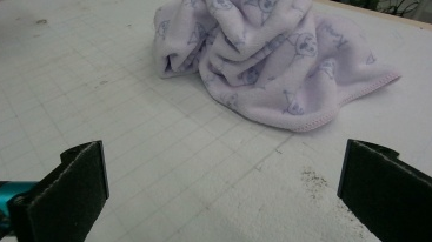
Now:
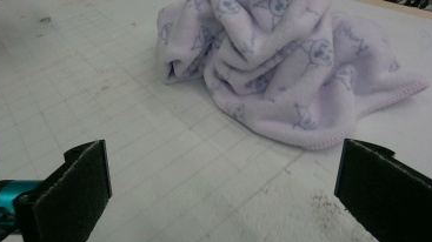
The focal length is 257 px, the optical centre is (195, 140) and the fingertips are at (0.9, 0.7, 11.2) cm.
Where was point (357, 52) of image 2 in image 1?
[337, 46]
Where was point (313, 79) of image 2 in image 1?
[300, 68]
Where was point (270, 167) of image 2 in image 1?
[262, 148]
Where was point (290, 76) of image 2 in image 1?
[278, 67]
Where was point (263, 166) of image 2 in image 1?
[256, 147]
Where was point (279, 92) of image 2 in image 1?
[269, 81]
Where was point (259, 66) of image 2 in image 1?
[250, 57]
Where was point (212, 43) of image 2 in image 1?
[206, 40]
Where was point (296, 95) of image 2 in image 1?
[284, 83]
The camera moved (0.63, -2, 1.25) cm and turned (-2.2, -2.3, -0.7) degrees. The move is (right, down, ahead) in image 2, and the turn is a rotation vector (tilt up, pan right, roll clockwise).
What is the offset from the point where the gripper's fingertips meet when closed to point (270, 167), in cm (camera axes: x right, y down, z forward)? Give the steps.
Same point in image 1: (262, 148)
Lens distortion: small
Corrected for the turn = (262, 148) rotated by (2.2, 2.3, 0.7) degrees = (273, 139)
Parallax in y = 139 - 167 = -28 px
Pixels from centre = 139 - 140 = -1 px
Depth = (focal length × move down - pixels from centre × move ahead) / parallax = (257 × (-2) - (-1) × 1.25) / (-28) = (-514 - (-1.25)) / (-28) = -512.75 / (-28) = 18.3 cm
Right of the camera = (x - centre x) × depth / focal length = (270 - 195) × 18.3 / 257 = 5.3 cm
Down from the camera = (y - centre y) × depth / focal length = (167 - 140) × 18.3 / 257 = 1.9 cm
From the fingertips = (right, down, depth) - fingertips = (5.3, 1.9, 18.3) - (0.9, 0.7, 11.2) = (4.4, 1.2, 7.1) cm
Between the fingers? no
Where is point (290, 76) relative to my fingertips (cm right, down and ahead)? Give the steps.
Same point in image 1: (278, 67)
Lens distortion: small
Corrected for the turn = (278, 67) rotated by (2.2, 2.3, 0.7) degrees = (292, 56)
Parallax in y = 56 - 76 = -20 px
Pixels from centre = 56 - 140 = -84 px
Depth = (focal length × move down - pixels from centre × move ahead) / parallax = (257 × (-2) - (-84) × 1.25) / (-20) = (-514 - (-105)) / (-20) = -409 / (-20) = 20.4 cm
Right of the camera = (x - centre x) × depth / focal length = (290 - 195) × 20.4 / 257 = 7.5 cm
Down from the camera = (y - centre y) × depth / focal length = (76 - 140) × 20.4 / 257 = -5.1 cm
From the fingertips = (right, down, depth) - fingertips = (7.5, -5.1, 20.4) - (0.9, 0.7, 11.2) = (6.6, -5.8, 9.2) cm
Between the fingers? no
